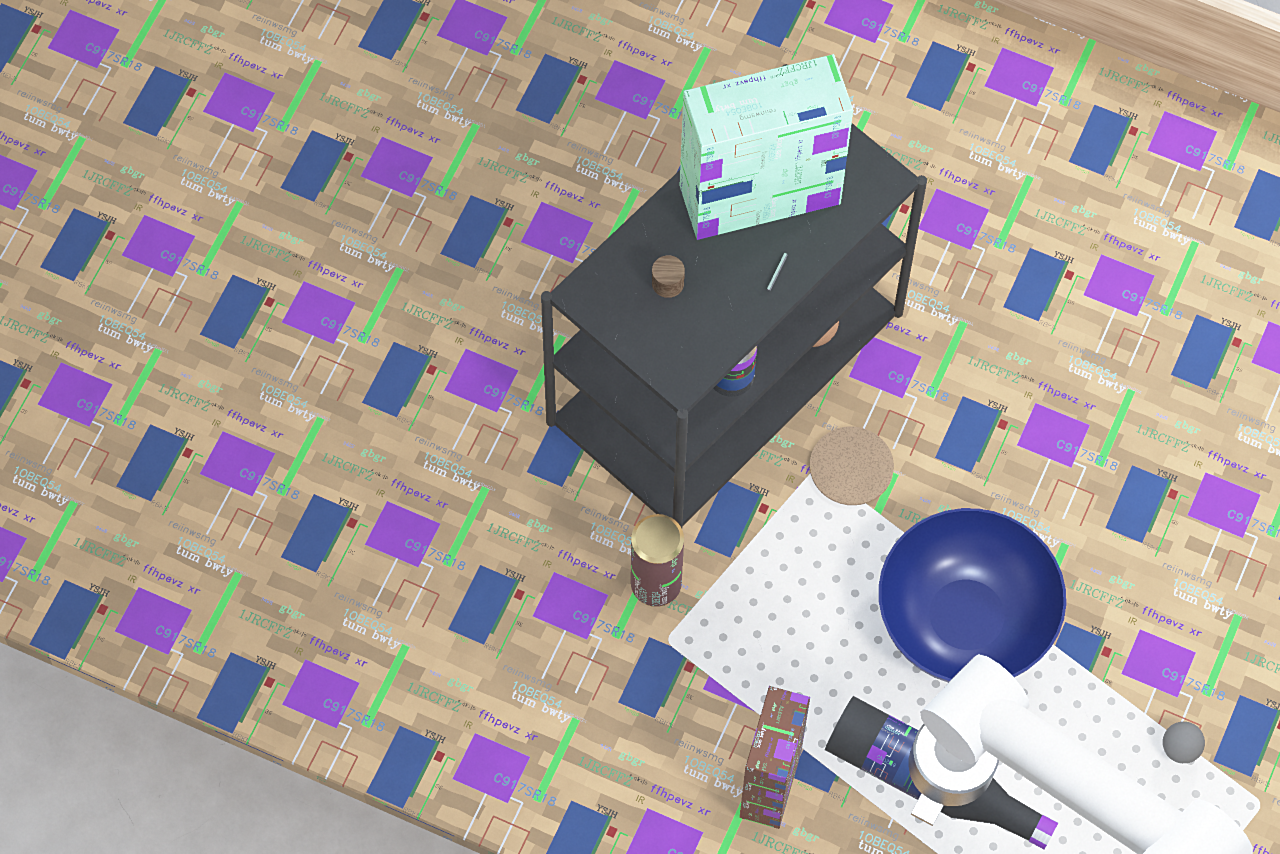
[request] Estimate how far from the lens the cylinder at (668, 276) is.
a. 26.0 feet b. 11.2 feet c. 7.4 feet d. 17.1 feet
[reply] b. 11.2 feet
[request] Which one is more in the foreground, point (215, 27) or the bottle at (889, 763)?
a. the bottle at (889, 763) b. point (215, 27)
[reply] a. the bottle at (889, 763)
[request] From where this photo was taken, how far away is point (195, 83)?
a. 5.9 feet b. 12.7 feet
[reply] b. 12.7 feet
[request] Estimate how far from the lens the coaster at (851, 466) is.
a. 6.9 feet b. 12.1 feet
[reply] b. 12.1 feet
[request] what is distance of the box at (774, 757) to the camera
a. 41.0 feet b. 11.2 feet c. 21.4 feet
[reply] b. 11.2 feet
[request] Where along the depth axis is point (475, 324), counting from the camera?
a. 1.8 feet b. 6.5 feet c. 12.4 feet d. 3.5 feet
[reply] c. 12.4 feet
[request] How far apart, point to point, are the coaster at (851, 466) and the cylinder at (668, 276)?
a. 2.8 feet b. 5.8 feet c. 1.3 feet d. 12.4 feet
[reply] c. 1.3 feet
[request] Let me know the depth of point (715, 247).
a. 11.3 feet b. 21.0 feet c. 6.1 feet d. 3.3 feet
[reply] a. 11.3 feet
